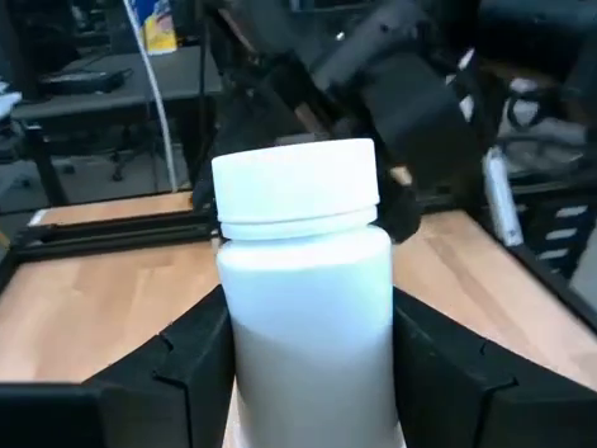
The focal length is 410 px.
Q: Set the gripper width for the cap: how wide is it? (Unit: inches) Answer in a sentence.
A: A gripper closing on the cap needs an opening of about 0.5 in.
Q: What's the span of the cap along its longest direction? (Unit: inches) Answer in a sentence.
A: In the real world, the longest dimension of the cap is about 1.3 in.
